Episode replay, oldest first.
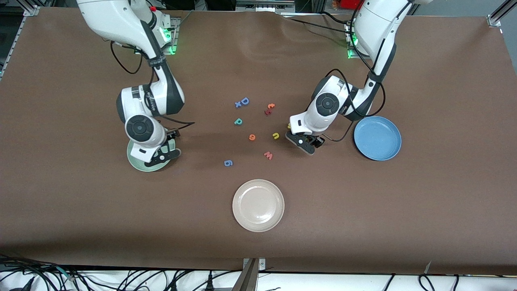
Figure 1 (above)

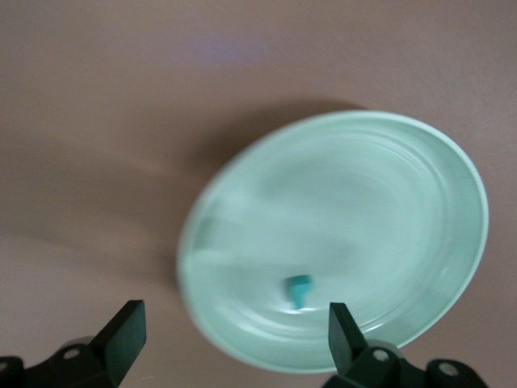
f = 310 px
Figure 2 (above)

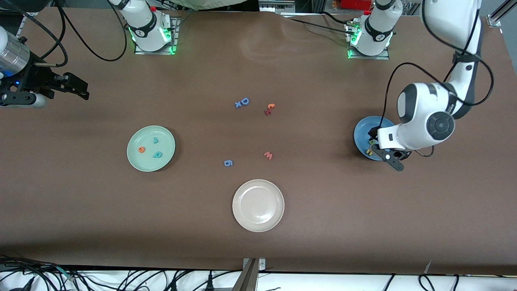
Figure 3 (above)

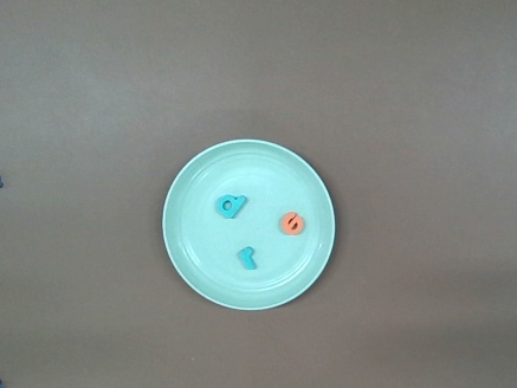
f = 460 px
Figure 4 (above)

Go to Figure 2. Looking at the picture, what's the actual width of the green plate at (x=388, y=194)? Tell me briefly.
About 19.4 centimeters.

